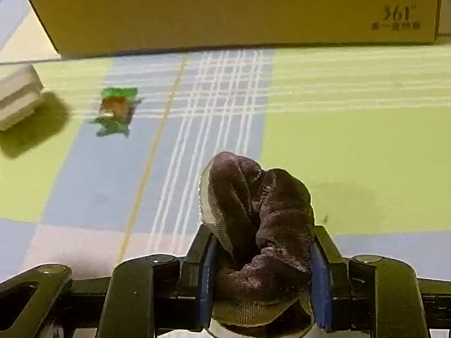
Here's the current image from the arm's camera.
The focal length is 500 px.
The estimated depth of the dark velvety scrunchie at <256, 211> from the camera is 135 mm.
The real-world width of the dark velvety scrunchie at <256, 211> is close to 25 mm.
